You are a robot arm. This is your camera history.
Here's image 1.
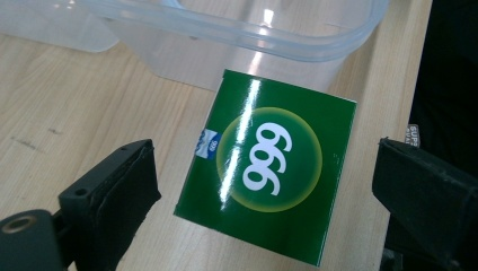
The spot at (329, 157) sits 0.125 m from the camera.
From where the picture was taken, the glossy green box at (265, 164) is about 0.126 m away.
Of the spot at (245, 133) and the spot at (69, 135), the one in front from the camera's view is the spot at (245, 133).
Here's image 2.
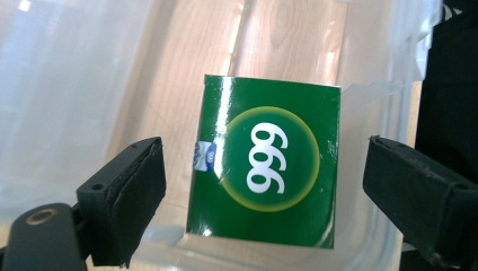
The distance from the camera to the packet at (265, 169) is 0.127 m.
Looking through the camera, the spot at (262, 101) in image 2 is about 0.134 m away.
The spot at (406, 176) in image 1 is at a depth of 0.078 m.
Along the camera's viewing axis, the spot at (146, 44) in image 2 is 0.231 m out.
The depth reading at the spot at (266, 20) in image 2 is 0.229 m.
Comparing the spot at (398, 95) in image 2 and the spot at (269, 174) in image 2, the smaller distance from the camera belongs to the spot at (269, 174) in image 2.
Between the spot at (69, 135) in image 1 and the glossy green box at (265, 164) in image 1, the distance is 0.200 m.
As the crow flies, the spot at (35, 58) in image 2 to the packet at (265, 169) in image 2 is 0.254 m.
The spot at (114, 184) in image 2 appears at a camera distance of 0.065 m.
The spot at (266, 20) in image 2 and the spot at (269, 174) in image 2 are 0.163 m apart.
